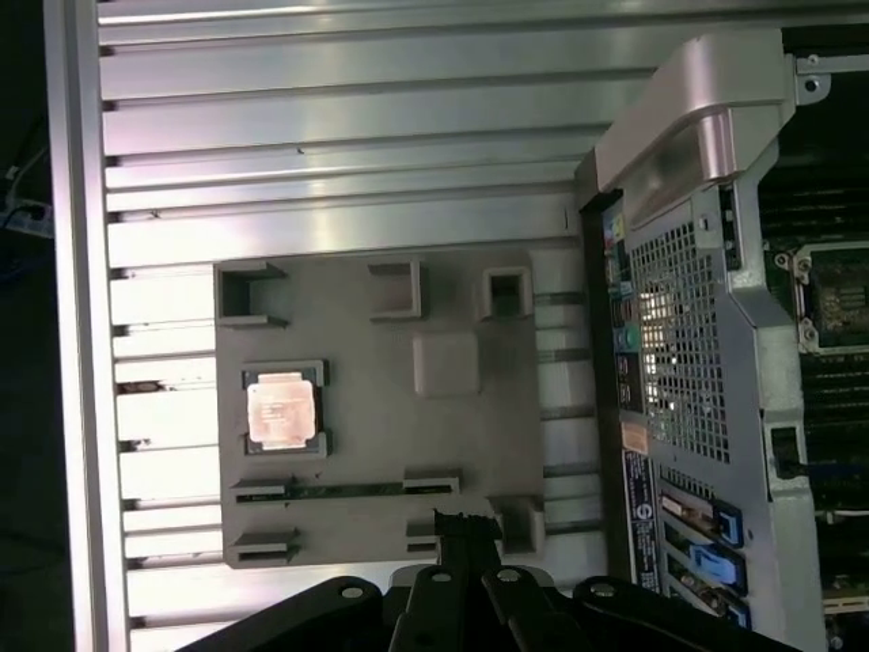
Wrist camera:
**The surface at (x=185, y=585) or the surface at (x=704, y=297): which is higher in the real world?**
surface at (x=704, y=297)

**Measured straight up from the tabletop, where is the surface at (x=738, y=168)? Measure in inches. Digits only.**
6.5

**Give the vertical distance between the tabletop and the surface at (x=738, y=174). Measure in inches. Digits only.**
6.2

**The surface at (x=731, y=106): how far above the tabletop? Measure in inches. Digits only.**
6.5

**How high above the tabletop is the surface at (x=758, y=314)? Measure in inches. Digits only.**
6.4

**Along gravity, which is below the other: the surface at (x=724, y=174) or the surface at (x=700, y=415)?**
surface at (x=700, y=415)

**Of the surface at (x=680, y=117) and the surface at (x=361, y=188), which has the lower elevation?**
surface at (x=361, y=188)

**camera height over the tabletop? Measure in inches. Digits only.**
14.7

